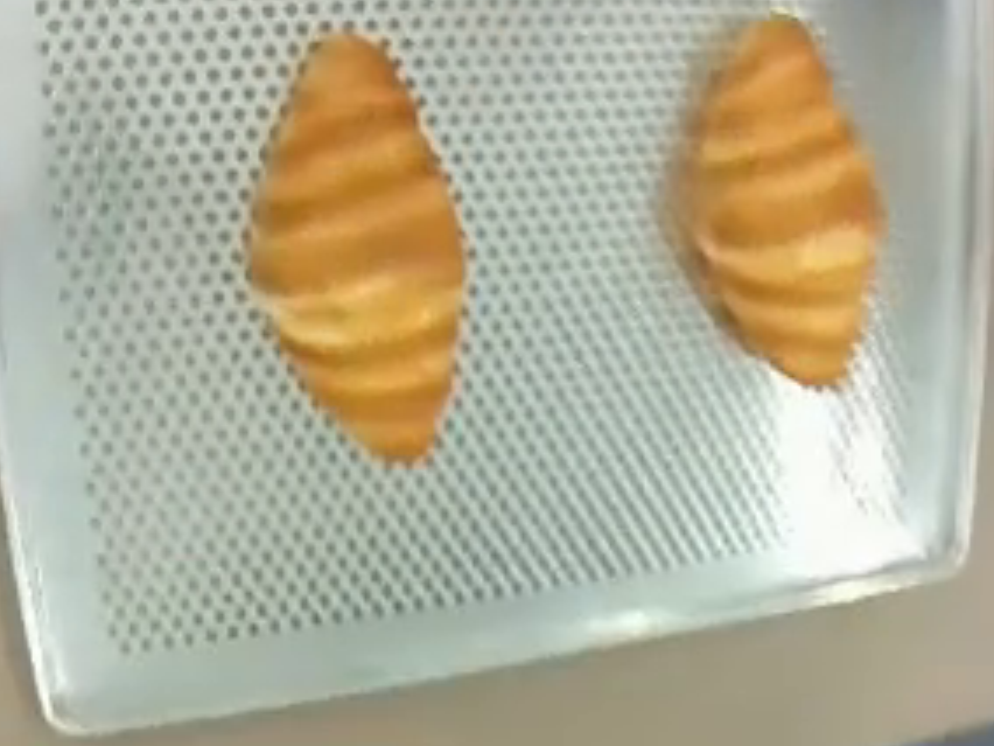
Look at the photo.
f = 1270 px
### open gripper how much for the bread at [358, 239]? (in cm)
7.1 cm

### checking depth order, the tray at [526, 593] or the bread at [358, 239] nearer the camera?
The bread

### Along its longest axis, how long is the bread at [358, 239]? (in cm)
13.9 cm

